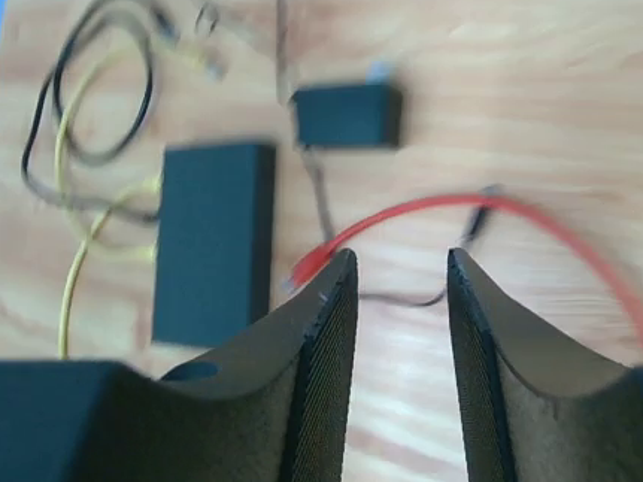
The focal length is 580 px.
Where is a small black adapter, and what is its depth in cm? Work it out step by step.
Pixel: (348, 114)
Edges: (296, 117), (401, 114)
Size in pixels = sqrt((401 - 296)**2 + (117 - 114)**2) = 105 px
Real size ~ 7.4 cm
Depth = focal length * real size / size in pixels = 580 * 7.4 / 105 = 40.9 cm
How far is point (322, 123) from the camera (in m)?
0.396
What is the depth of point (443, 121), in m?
0.389
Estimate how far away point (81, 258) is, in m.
0.540
